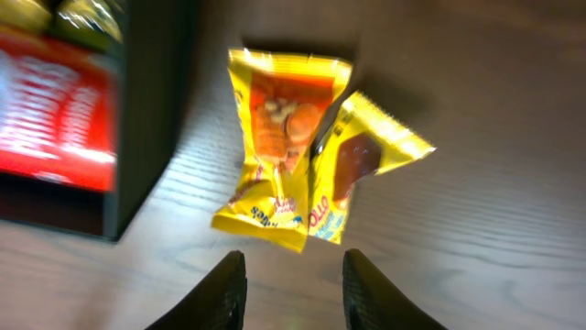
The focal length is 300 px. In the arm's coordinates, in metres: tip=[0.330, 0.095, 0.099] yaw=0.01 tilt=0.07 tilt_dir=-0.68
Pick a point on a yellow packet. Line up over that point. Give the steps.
Yellow packet: pixel (287, 85)
Spot straight below the gripper: (283, 163)
Error right in the image ≈ 0.003 m
Error up in the image ≈ 0.039 m
Image right, in the arm's axes = (cos(yaw), sin(yaw)) = (cos(0.01), sin(0.01)) = (1.000, 0.010)
Image up, in the arm's axes = (-sin(yaw), cos(yaw)) = (-0.010, 1.000)
Move = error right × image right + error up × image up = 0.003 × (1.000, 0.010) + 0.039 × (-0.010, 1.000) = (0.003, 0.039) m
Target = tip + move = (0.330, 0.095) + (0.003, 0.039) = (0.333, 0.134) m
Length of the move = √(0.003² + 0.039²) = 0.039 m
Lined up before moving (within 0.02 m)? 0.039 ≥ 0.02, so no
